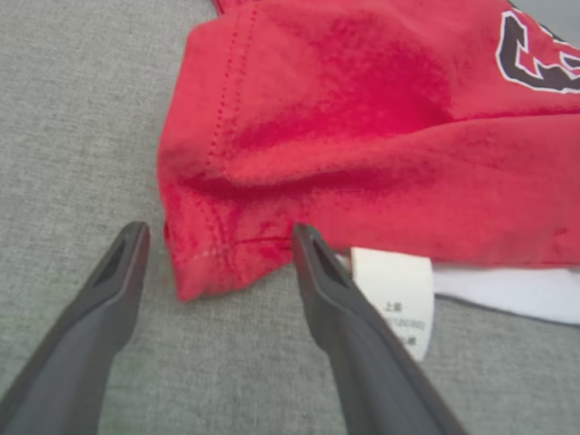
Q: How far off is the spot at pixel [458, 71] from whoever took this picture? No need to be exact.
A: 16 centimetres.
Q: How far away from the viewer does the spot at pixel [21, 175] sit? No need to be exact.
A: I'd estimate 11 centimetres.
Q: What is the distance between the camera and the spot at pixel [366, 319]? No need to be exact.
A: The camera is 8 centimetres from the spot at pixel [366, 319].
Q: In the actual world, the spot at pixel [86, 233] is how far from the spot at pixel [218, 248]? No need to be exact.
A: My estimate is 4 centimetres.
